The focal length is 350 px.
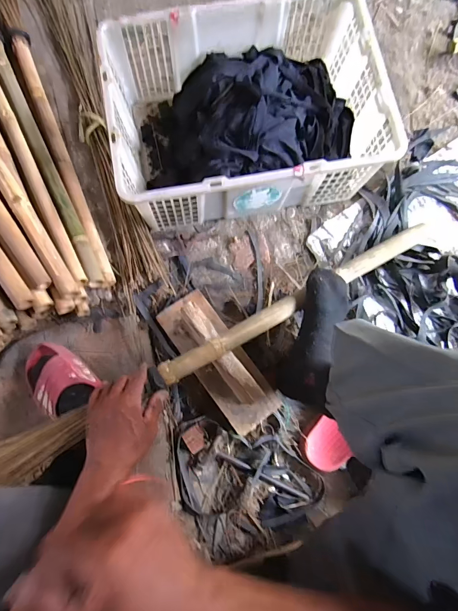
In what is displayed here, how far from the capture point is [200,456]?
2.051ft

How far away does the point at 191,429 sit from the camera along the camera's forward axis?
2.042 ft

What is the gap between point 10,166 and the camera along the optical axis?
2.086 feet

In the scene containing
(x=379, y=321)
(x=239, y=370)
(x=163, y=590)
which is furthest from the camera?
(x=379, y=321)

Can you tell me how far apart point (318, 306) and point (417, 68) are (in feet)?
2.010

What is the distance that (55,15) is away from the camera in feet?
2.646

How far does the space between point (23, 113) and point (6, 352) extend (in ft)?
1.545

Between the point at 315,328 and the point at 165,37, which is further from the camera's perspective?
the point at 165,37

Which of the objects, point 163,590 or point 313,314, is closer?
point 163,590

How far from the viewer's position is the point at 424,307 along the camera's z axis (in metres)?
0.667

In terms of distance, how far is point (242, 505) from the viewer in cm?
60.0

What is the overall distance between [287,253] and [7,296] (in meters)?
0.516

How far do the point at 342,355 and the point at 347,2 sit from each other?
638mm

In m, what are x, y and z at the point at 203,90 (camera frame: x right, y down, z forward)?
(-0.050, -0.402, 0.678)

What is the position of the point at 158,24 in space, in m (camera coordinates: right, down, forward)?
(-0.126, -0.496, 0.642)

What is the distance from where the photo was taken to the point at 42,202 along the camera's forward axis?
621 millimetres

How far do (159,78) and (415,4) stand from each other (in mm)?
590

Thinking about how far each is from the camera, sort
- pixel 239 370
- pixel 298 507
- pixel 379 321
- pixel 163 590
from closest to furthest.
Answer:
1. pixel 163 590
2. pixel 239 370
3. pixel 298 507
4. pixel 379 321

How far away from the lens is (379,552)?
31.0 cm

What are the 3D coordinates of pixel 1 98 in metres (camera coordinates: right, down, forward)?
(-0.435, -0.392, 0.664)

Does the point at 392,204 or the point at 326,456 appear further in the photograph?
the point at 392,204

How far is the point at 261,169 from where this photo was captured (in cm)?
58.5

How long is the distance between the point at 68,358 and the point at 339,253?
55.6 centimetres
